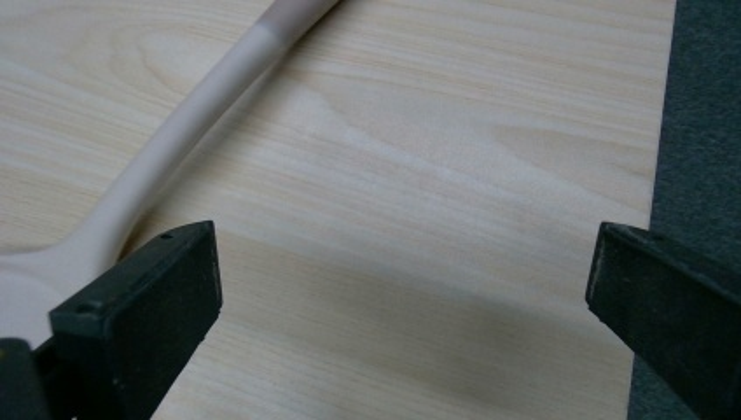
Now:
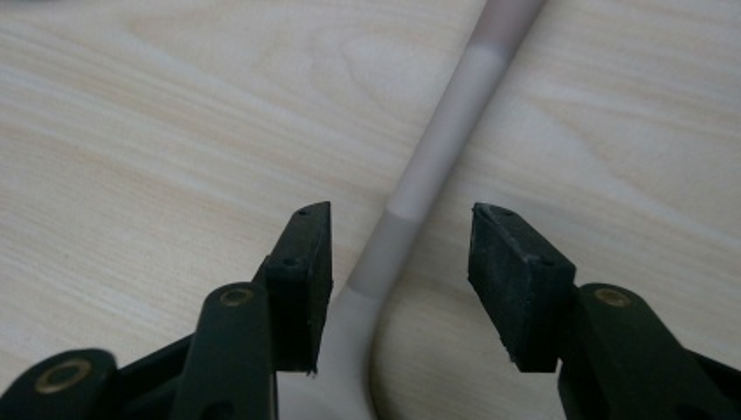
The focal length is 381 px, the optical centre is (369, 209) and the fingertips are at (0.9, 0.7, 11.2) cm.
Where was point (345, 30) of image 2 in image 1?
[143, 28]
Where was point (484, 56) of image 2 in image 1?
[260, 33]
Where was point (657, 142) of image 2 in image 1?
[384, 97]
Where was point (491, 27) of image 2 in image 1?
[273, 13]
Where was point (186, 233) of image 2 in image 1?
out of view
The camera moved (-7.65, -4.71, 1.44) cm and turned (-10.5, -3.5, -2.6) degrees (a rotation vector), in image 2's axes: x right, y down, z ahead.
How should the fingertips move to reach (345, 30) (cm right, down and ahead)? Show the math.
Match in image 1: (143, 28)
Lens distortion: small
Corrected for the turn = (143, 28) rotated by (10.5, 3.5, 2.6) degrees = (160, -69)
Shift in x = 160 - 345 = -185 px
Pixels from centre = 160 - 369 = -209 px
Depth = (focal length × move right - pixels from centre × move ahead) / shift = (381 × (-7.65) - (-209) × 1.44) / (-185) = (-2914.65 - (-300.96)) / (-185) = -2613.69 / (-185) = 14.1 cm
Right of the camera = (x - centre x) × depth / focal length = (345 - 369) × 14.1 / 381 = -0.9 cm
Down from the camera = (y - centre y) × depth / focal length = (30 - 209) × 14.1 / 381 = -6.6 cm
Offset = (right, down, depth) - fingertips = (-0.9, -6.6, 14.1) - (0.9, 0.7, 11.2) = (-1.8, -7.3, 2.9) cm
If I closed now, would that point be between the fingertips? no
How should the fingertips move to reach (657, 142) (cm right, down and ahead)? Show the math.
Match in image 1: (384, 97)
Lens distortion: small
Corrected for the turn = (384, 97) rotated by (10.5, 3.5, 2.6) degrees = (417, 17)
Shift in x = 417 - 657 = -240 px
Pixels from centre = 417 - 369 = 48 px
Depth = (focal length × move right - pixels from centre × move ahead) / shift = (381 × (-7.65) - 48 × 1.44) / (-240) = (-2914.65 - 69.12) / (-240) = -2983.77 / (-240) = 12.4 cm
Right of the camera = (x - centre x) × depth / focal length = (657 - 369) × 12.4 / 381 = 9.4 cm
Down from the camera = (y - centre y) × depth / focal length = (142 - 209) × 12.4 / 381 = -2.2 cm
Offset = (right, down, depth) - fingertips = (9.4, -2.2, 12.4) - (0.9, 0.7, 11.2) = (8.5, -2.9, 1.2) cm
If I closed now, would that point be between the fingertips? no
